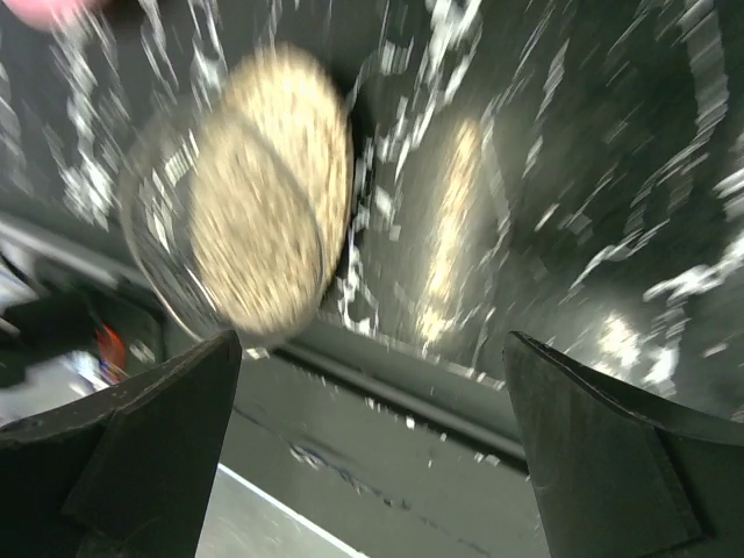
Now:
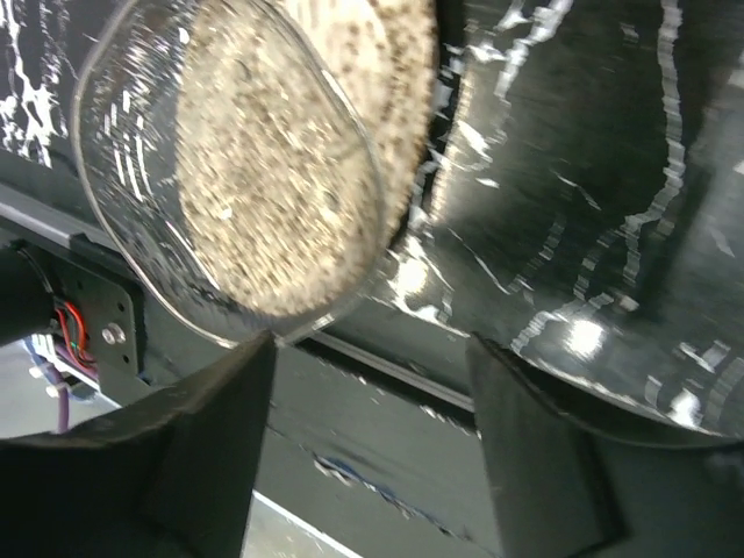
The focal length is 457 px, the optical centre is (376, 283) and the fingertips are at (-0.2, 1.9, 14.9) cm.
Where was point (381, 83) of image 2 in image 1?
[322, 169]
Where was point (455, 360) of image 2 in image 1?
[389, 364]
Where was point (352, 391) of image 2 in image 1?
[318, 391]
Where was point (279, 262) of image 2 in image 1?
[261, 290]
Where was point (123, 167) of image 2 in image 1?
[157, 228]
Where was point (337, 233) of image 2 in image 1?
[299, 268]
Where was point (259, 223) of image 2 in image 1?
[248, 263]
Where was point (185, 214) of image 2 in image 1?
[198, 259]
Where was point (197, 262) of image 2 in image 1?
[205, 294]
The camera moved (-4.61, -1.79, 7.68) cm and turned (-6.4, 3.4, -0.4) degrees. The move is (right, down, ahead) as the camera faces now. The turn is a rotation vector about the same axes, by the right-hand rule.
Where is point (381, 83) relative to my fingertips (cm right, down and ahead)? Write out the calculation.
In image 1: (322, 169)
Lens distortion: small
Without the rotation = (322, 169) rotated by (6.4, -3.4, 0.4) degrees = (293, 111)
Disparity in x = 293 − 381 = -88 px
Pixels from centre = 293 − 376 = -83 px
Depth = (focal length × move right − pixels from centre × move ahead) / disparity = (457 × (-4.61) − (-83) × 7.68) / (-88) = (-2106.77 − (-637.44)) / (-88) = -1469.33 / (-88) = 16.7 cm
Right of the camera = (x − centre x) × depth / focal length = (381 − 376) × 16.7 / 457 = 0.2 cm
Down from the camera = (y − centre y) × depth / focal length = (83 − 283) × 16.7 / 457 = -7.3 cm
From the fingertips = (right, down, depth) − fingertips = (0.2, -7.3, 16.7) − (-0.2, 1.9, 14.9) = (0.4, -9.2, 1.8) cm
Between the fingers? no
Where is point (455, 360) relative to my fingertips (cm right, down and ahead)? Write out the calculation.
In image 1: (389, 364)
Lens distortion: small
Without the rotation = (389, 364) rotated by (6.4, -3.4, 0.4) degrees = (361, 312)
Disparity in x = 361 − 455 = -94 px
Pixels from centre = 361 − 376 = -15 px
Depth = (focal length × move right − pixels from centre × move ahead) / disparity = (457 × (-4.61) − (-15) × 7.68) / (-94) = (-2106.77 − (-115.2)) / (-94) = -1991.57 / (-94) = 21.2 cm
Right of the camera = (x − centre x) × depth / focal length = (455 − 376) × 21.2 / 457 = 3.7 cm
Down from the camera = (y − centre y) × depth / focal length = (360 − 283) × 21.2 / 457 = 3.6 cm
From the fingertips = (right, down, depth) − fingertips = (3.7, 3.6, 21.2) − (-0.2, 1.9, 14.9) = (3.9, 1.7, 6.3) cm
Between the fingers? no
